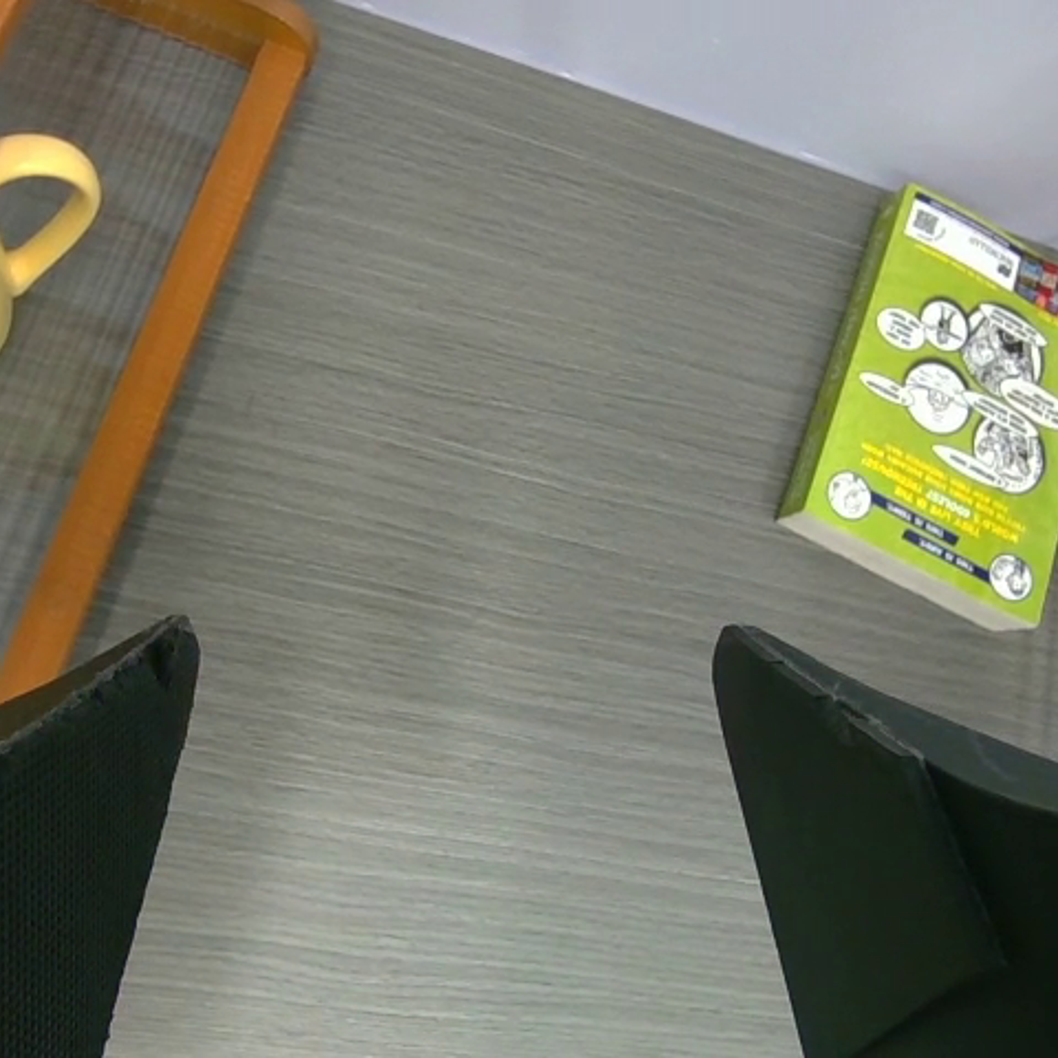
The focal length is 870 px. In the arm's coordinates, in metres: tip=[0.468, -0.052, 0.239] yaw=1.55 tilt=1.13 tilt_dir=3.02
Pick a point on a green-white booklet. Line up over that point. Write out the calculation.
Green-white booklet: pixel (937, 457)
Where the gripper would land: (354, 702)
Gap right in the image ≈ 0.272 m
Gap up in the image ≈ 0.118 m
Image right, in the arm's axes = (cos(yaw), sin(yaw)) = (cos(1.55), sin(1.55)) = (0.021, 1.000)
Image up, in the arm's axes = (-sin(yaw), cos(yaw)) = (-1.000, 0.021)
Move = gap right × image right + gap up × image up = 0.272 × (0.021, 1.000) + 0.118 × (-1.000, 0.021) = (-0.112, 0.274) m
Target = tip + move = (0.468, -0.052) + (-0.112, 0.274) = (0.356, 0.222) m
Length of the move = √((-0.112)² + 0.274²) = 0.296 m
Lined up to begin with (within 0.02 m)? 0.296 ≥ 0.02, so no
